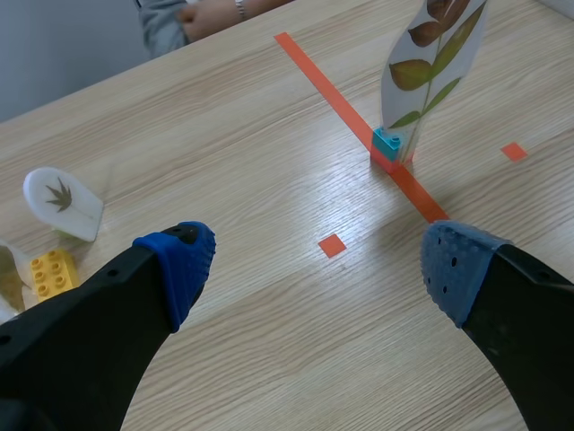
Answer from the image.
[request] Which has more distance from the camera: the spot at [523, 291] or the spot at [247, 223]? Tell me briefly.
[reply] the spot at [247, 223]
[request] Estimate depth: the spot at [93, 363]. [inches] A rough figure will do. Tell me briefly.
[reply] Estimated at 3 in.
[request] how far is it the spot at [479, 38] to the spot at [43, 173]
[inches] A rough figure will do. Tell me briefly.
[reply] ~14 in
[request] Need depth of the spot at [479, 38] from the camera. [inches] A rough figure will do. Tell me briefly.
[reply] Around 10 in.
[request] So how far away from us is the spot at [43, 173] in this picture in inches? A rough figure will do. Tell me briefly.
[reply] Depth: 12 in.
[request] depth from camera for the spot at [59, 223]
[inches] A rough figure will do. Tell me briefly.
[reply] Roughly 12 in.
[request] depth from camera for the spot at [351, 134]
[inches] A rough figure will do. Tell me briefly.
[reply] Somewhere near 16 in.
